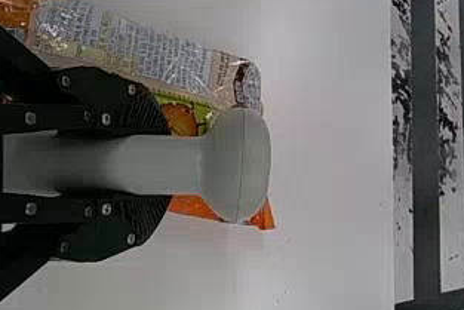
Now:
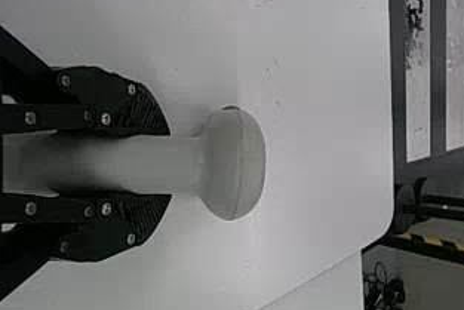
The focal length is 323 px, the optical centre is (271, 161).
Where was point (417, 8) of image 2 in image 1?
[450, 138]
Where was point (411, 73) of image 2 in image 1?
[444, 200]
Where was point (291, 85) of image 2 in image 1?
[295, 309]
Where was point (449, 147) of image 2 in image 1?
out of view
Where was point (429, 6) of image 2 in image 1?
[462, 137]
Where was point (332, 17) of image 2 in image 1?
[338, 243]
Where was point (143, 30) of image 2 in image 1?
[185, 295]
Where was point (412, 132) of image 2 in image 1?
[447, 260]
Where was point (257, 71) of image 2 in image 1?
[267, 305]
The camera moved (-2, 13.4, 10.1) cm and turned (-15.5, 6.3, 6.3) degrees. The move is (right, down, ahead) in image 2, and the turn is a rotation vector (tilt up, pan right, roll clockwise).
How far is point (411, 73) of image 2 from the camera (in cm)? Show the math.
Match in image 1: (444, 200)
Lens distortion: small
Corrected for the turn = (444, 200) rotated by (15.5, -6.3, -6.3) degrees = (401, 96)
Disparity in y = 96 - 73 = 23 px
Pixels from centre = 96 - 161 = -65 px
Depth = (focal length * move down - pixels from centre * move ahead) / disparity = (323 * 13.4 - (-65) * 10.1) / 23 = (4328.2 - (-656.5)) / 23 = 4984.7 / 23 = 216.7 cm
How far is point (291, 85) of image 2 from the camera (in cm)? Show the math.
Match in image 1: (295, 309)
Lens distortion: small
Corrected for the turn = (295, 309) rotated by (15.5, -6.3, -6.3) degrees = (269, 211)
Disparity in y = 211 - 85 = 126 px
Pixels from centre = 211 - 161 = 50 px
Depth = (focal length * move down - pixels from centre * move ahead) / disparity = (323 * 13.4 - 50 * 10.1) / 126 = (4328.2 - 505) / 126 = 3823.2 / 126 = 30.3 cm
